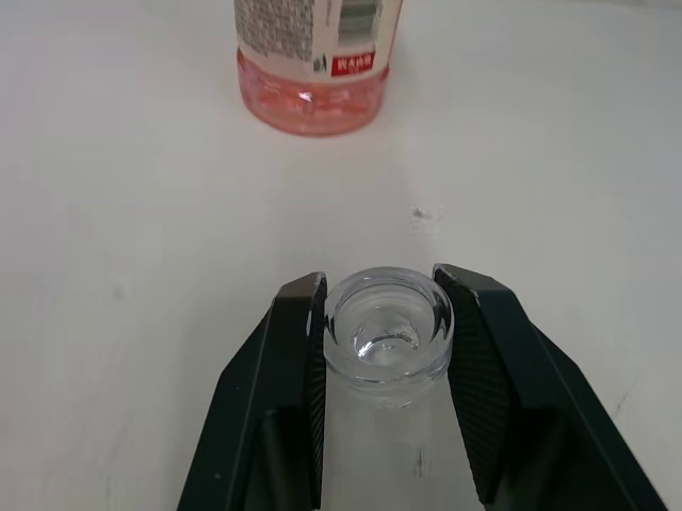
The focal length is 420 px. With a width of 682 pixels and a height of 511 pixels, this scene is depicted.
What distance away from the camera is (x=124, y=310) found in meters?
0.112

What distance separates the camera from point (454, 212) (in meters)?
0.148

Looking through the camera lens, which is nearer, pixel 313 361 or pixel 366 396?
pixel 313 361

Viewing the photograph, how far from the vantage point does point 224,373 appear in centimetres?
6.7

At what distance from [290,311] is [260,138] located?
103 mm

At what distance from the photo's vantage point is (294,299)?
0.078 m

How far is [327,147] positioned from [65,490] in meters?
0.129

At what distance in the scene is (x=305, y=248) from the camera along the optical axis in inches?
5.16

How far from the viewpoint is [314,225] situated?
138 mm

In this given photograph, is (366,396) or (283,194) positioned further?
(283,194)

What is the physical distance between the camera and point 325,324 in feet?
0.287

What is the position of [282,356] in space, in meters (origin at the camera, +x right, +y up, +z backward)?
(-0.009, -0.017, -0.067)

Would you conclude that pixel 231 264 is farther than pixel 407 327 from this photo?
Yes

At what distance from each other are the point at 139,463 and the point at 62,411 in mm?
23

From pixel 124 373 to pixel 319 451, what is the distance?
0.191 feet

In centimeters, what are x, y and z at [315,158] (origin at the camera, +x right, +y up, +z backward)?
(-0.9, 3.5, -15.8)

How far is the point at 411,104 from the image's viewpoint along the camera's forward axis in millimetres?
183
